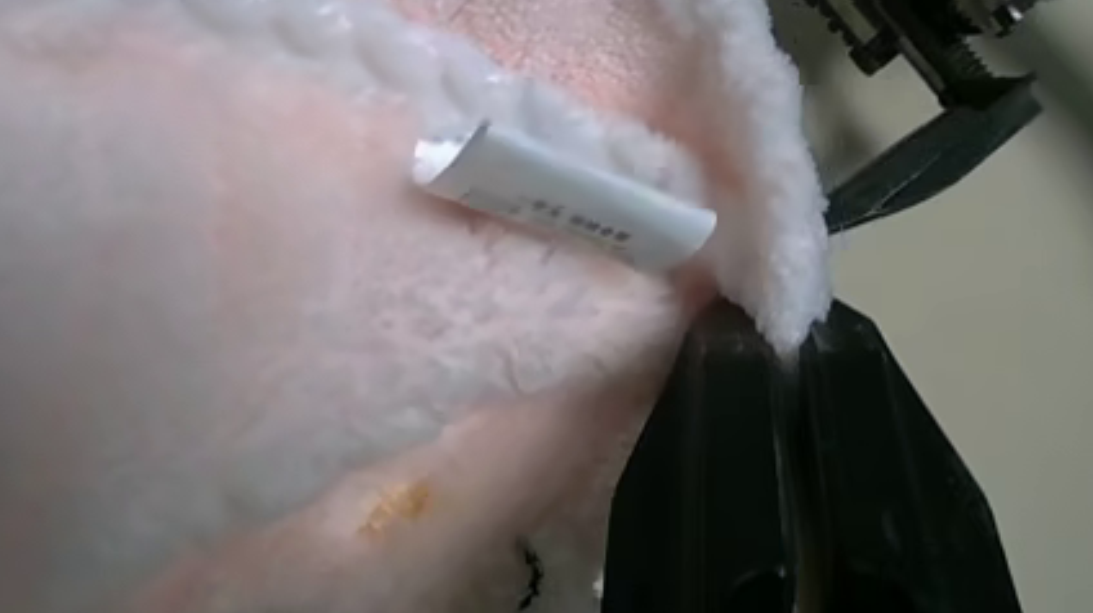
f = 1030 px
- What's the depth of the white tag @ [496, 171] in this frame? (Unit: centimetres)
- 11.0 cm
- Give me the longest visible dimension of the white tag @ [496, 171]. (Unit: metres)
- 0.034 m
